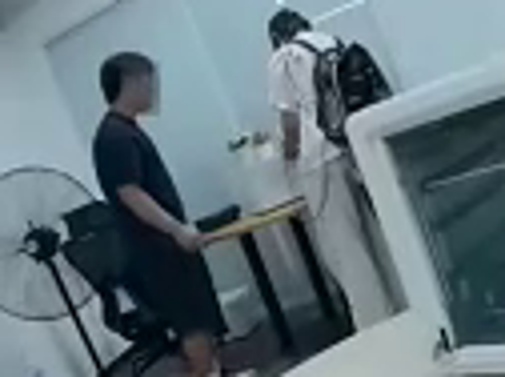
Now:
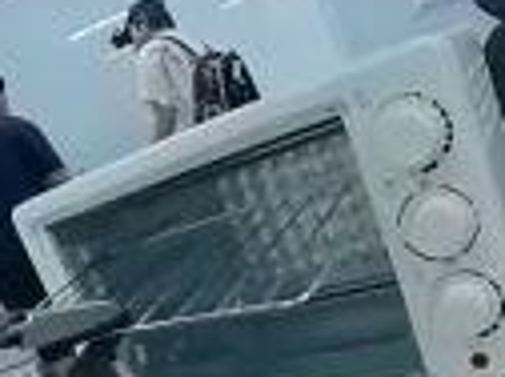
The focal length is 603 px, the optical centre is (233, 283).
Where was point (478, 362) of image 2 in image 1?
out of view
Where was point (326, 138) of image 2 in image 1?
out of view
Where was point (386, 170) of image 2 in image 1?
out of view
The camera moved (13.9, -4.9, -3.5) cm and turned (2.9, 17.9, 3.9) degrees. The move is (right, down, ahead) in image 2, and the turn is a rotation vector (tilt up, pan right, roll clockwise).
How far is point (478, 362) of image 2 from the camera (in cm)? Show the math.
Match in image 1: out of view, so can't triangulate
Depth ~ 42.0 cm
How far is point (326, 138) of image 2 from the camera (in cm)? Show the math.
Match in image 1: out of view, so can't triangulate
Depth ~ 42.7 cm
